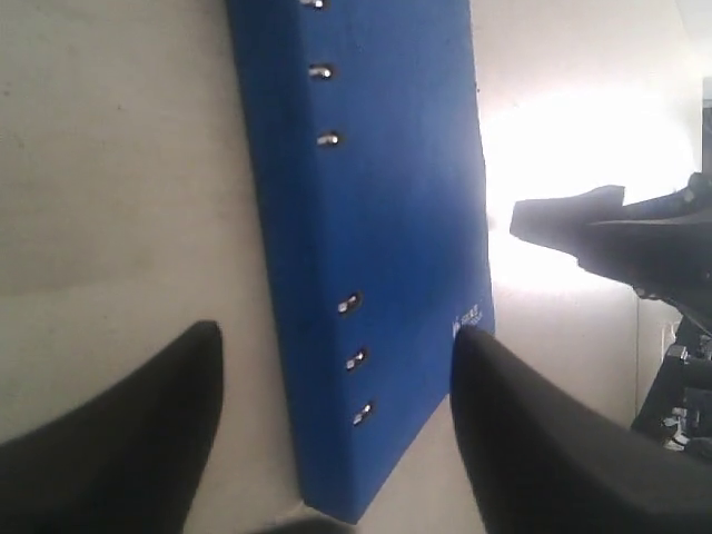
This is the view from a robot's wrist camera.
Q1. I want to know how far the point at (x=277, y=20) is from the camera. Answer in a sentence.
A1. The depth is 14.6 centimetres.

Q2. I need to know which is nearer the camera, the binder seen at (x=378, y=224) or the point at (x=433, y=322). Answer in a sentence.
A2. The nearer one is the binder seen at (x=378, y=224).

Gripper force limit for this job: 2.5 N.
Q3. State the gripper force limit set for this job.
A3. 2.5 N

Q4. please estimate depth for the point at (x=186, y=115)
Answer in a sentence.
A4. That's 14.6 centimetres.

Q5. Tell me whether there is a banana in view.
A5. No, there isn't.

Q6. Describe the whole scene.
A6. A blue, box-like object with a row of small shiny metal pieces along one edge lies on a pale surface. Blurry dark gripper fingers show at the bottom of the view, and a dark mechanical-looking part reaches in from the right. A bright glare shines off the surface on the right side.

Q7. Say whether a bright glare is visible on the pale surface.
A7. Yes, on the right side.

